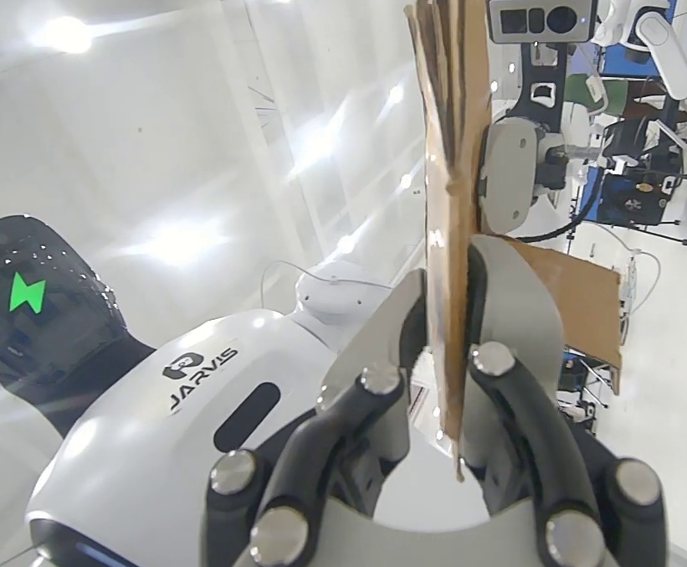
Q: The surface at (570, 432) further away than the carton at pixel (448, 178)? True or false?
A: false
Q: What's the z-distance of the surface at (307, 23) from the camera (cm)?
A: 444 cm
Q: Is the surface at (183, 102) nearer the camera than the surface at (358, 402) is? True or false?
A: false
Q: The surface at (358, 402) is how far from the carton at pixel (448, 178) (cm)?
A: 6 cm
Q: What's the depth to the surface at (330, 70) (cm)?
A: 482 cm
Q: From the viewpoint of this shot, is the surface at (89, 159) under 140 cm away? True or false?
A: false
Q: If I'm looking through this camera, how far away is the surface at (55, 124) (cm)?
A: 331 cm
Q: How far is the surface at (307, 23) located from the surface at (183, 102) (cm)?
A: 173 cm
